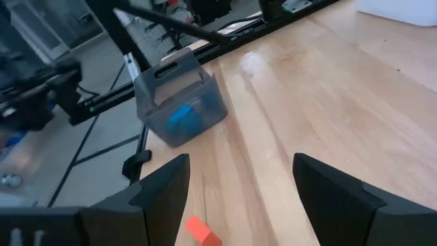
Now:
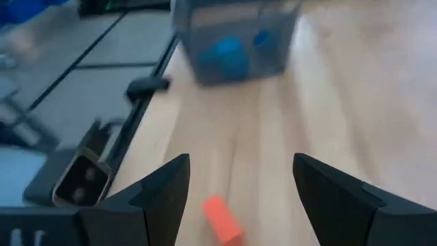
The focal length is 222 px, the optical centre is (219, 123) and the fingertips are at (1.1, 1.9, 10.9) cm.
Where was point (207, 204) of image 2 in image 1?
[189, 221]
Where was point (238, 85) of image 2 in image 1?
[198, 136]
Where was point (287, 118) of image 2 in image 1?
[234, 147]
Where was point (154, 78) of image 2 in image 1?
[140, 153]
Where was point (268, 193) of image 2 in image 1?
[231, 205]
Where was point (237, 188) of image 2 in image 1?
[210, 208]
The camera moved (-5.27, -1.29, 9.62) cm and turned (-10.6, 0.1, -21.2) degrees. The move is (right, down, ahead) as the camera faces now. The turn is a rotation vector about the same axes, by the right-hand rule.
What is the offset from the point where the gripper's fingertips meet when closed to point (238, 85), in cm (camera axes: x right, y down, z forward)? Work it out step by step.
Match in image 1: (198, 136)
Lens distortion: small
Corrected for the turn = (198, 136) rotated by (10.6, -0.1, 21.2) degrees = (202, 87)
Parallax in x = 202 - 238 = -36 px
Pixels from centre = 202 - 219 = -17 px
Depth = (focal length * move right - pixels from centre * move ahead) / parallax = (222 * (-5.27) - (-17) * 9.62) / (-36) = (-1169.94 - (-163.54)) / (-36) = -1006.4 / (-36) = 28.0 cm
Right of the camera = (x - centre x) * depth / focal length = (238 - 219) * 28.0 / 222 = 2.4 cm
Down from the camera = (y - centre y) * depth / focal length = (85 - 123) * 28.0 / 222 = -4.8 cm
Offset = (right, down, depth) - fingertips = (2.4, -4.8, 28.0) - (1.1, 1.9, 10.9) = (1.3, -6.7, 17.1) cm
Between the fingers? no
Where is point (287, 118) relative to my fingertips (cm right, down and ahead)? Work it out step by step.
Match in image 1: (234, 147)
Lens distortion: small
Corrected for the turn = (234, 147) rotated by (10.6, -0.1, 21.2) degrees = (231, 110)
Parallax in x = 231 - 287 = -56 px
Pixels from centre = 231 - 219 = 12 px
Depth = (focal length * move right - pixels from centre * move ahead) / parallax = (222 * (-5.27) - 12 * 9.62) / (-56) = (-1169.94 - 115.44) / (-56) = -1285.38 / (-56) = 23.0 cm
Right of the camera = (x - centre x) * depth / focal length = (287 - 219) * 23.0 / 222 = 7.0 cm
Down from the camera = (y - centre y) * depth / focal length = (118 - 123) * 23.0 / 222 = -0.5 cm
Offset = (right, down, depth) - fingertips = (7.0, -0.5, 23.0) - (1.1, 1.9, 10.9) = (5.9, -2.4, 12.1) cm
Between the fingers? no
